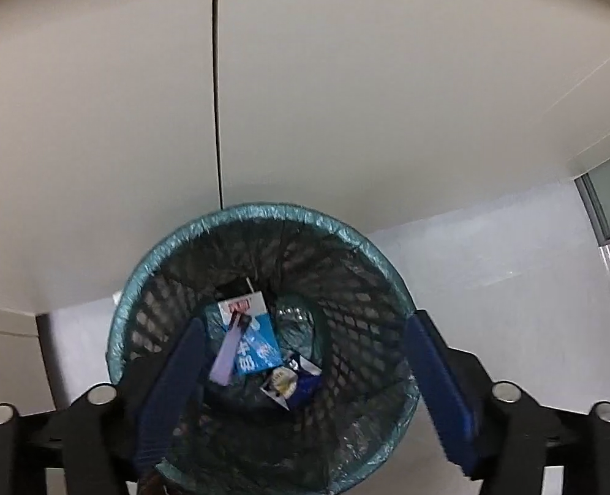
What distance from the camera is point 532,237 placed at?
3.270ft

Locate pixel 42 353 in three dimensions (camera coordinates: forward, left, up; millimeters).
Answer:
(650, 567, -238)

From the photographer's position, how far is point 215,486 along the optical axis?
0.277m

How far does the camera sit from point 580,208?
42.87 inches

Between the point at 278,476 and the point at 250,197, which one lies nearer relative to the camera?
the point at 278,476

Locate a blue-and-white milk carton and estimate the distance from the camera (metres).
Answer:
(253,336), 0.509 metres

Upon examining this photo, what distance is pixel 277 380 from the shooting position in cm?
49.2

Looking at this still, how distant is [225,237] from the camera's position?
1.159 ft

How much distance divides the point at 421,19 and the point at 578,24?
0.156 meters

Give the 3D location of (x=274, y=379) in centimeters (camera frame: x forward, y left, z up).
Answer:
(49.3, 4.1, -18.1)

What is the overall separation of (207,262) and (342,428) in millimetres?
218

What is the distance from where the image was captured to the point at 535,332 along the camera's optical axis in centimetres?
92.4

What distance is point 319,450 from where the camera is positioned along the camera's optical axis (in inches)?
12.91

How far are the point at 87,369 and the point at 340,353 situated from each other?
553 mm

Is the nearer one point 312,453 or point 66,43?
point 66,43

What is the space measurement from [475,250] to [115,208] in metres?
0.896

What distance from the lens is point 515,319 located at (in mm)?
922

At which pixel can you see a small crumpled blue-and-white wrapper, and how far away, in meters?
(291, 379), 0.493 meters

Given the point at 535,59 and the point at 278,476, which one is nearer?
the point at 535,59

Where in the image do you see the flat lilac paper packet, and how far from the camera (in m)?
(225, 352), 0.499 m
